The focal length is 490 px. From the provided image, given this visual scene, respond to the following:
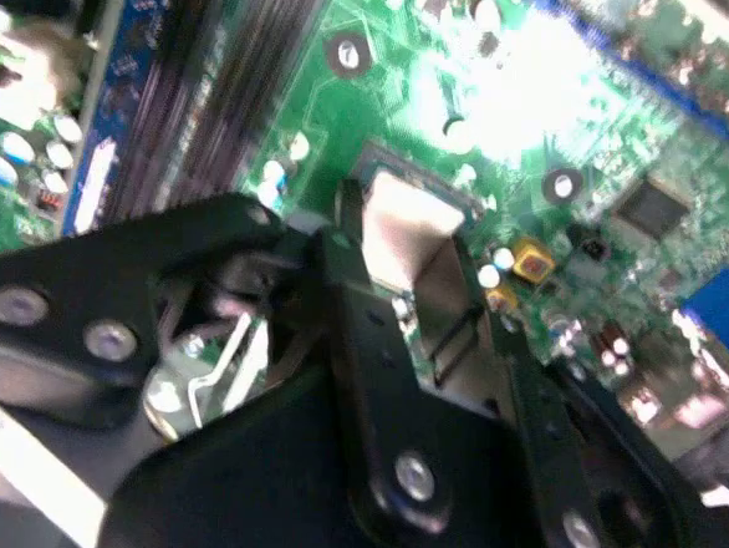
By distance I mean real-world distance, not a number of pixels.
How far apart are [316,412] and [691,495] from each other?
0.260 ft

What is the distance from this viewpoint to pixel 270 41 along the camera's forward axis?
0.127m

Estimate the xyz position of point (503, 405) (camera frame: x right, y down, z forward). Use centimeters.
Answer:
(2.7, 2.5, 9.5)

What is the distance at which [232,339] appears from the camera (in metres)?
0.174

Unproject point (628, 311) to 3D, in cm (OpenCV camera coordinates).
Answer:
(9.6, 1.4, 17.9)

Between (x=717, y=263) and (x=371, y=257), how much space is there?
11.8 centimetres

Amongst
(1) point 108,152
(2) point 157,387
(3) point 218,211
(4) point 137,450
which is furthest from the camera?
(2) point 157,387

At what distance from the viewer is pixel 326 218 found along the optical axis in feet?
0.519

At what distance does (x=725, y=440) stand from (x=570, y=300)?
60 mm

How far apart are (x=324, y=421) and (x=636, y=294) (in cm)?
14.5

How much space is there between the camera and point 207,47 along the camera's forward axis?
0.420ft

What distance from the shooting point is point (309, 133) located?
143mm

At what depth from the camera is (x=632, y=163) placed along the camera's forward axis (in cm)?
14.7

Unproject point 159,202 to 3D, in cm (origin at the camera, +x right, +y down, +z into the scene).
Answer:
(-6.3, -2.2, 15.1)

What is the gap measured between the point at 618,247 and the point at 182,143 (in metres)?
0.142

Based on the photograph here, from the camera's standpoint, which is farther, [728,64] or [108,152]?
[108,152]

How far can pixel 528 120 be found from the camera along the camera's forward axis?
140mm

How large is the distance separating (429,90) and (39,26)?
0.098m

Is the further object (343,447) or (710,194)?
(710,194)

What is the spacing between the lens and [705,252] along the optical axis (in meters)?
0.164

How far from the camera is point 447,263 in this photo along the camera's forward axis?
14.9 cm

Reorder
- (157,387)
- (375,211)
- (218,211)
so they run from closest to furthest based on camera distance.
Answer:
(218,211) < (375,211) < (157,387)

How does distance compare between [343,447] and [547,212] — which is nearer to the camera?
[343,447]
